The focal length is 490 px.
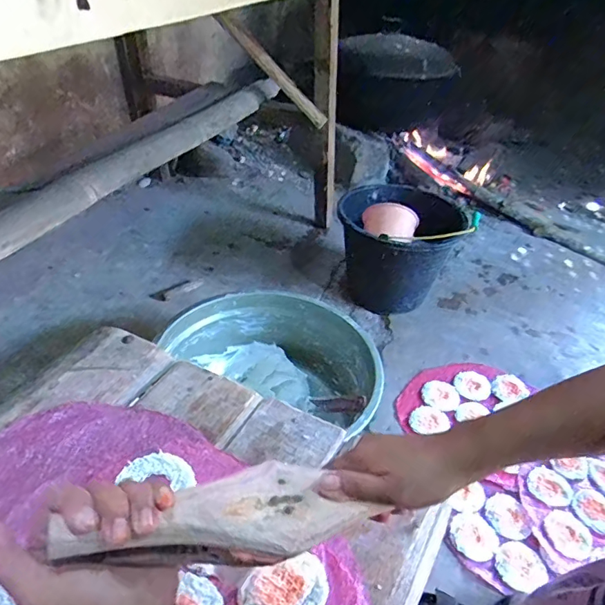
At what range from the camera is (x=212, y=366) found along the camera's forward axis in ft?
3.440

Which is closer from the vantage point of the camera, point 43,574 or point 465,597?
point 43,574

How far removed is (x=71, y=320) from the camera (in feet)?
3.909

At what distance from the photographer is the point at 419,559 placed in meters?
0.489

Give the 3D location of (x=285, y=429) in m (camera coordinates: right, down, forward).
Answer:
(-0.021, 0.158, 0.602)

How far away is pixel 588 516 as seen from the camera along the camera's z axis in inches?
33.54

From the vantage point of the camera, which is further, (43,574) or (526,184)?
(526,184)

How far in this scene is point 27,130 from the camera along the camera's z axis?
4.459ft

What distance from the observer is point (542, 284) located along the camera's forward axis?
56.67 inches

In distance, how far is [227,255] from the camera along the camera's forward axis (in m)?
1.467

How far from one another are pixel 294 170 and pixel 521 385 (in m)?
1.241

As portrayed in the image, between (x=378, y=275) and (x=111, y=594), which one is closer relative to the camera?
(x=111, y=594)

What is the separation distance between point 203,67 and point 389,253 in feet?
3.761

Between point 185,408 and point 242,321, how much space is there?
1.493 ft

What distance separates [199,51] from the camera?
71.04 inches

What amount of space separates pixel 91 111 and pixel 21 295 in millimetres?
629

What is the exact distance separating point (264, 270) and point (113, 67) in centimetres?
81.5

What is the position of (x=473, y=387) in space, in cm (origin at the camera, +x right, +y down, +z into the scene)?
(39.0, 19.5, 109.2)

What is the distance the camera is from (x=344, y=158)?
1805 millimetres

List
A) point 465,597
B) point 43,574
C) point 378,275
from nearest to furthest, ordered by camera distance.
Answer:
1. point 43,574
2. point 465,597
3. point 378,275

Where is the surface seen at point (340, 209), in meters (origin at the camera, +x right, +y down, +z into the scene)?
(0.098, -0.234, 1.245)

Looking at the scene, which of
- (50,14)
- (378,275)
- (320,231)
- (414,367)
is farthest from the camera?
(320,231)

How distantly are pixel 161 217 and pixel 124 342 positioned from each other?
3.245ft
